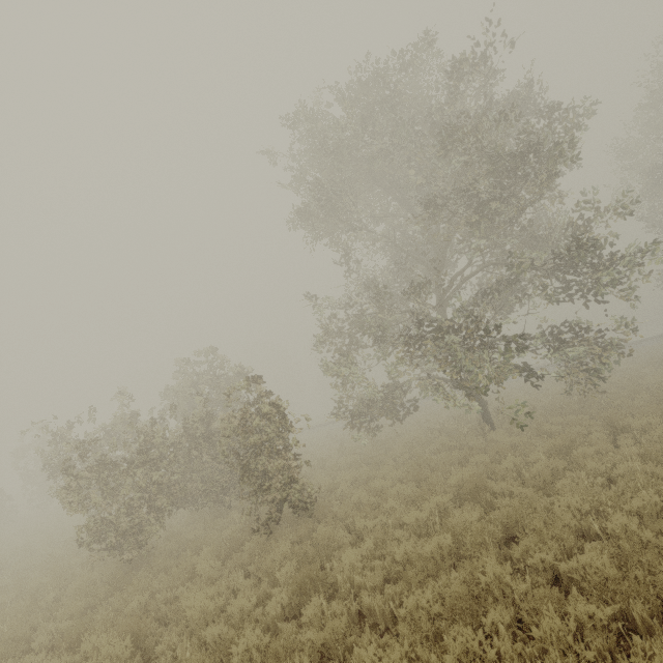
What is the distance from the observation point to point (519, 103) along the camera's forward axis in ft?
45.6

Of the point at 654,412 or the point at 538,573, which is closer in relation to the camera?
the point at 538,573

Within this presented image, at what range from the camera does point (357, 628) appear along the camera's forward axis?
5.08 m

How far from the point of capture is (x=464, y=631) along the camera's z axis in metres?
3.82

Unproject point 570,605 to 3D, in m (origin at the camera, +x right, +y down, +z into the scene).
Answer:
(3.14, 3.61, 4.36)

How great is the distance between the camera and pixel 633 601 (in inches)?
157

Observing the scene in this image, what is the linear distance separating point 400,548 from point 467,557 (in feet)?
3.84

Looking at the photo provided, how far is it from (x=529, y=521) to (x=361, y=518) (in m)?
3.84

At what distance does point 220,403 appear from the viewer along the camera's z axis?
17.0 meters

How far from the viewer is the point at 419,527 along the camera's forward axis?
7852 mm

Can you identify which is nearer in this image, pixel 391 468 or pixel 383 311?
pixel 391 468

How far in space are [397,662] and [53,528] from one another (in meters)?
23.3

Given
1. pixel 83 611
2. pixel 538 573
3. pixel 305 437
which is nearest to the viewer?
pixel 538 573

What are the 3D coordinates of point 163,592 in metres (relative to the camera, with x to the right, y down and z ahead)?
(-3.71, 5.74, 7.30)

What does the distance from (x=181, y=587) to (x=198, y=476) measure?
568 centimetres

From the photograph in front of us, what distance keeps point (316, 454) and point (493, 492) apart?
13.4m

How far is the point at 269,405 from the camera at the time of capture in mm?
9180

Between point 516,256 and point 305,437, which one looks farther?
point 305,437

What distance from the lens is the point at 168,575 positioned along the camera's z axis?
329 inches

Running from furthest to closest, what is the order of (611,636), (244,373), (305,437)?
(305,437) → (244,373) → (611,636)

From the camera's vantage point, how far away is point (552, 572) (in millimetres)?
5055

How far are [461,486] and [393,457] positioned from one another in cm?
562
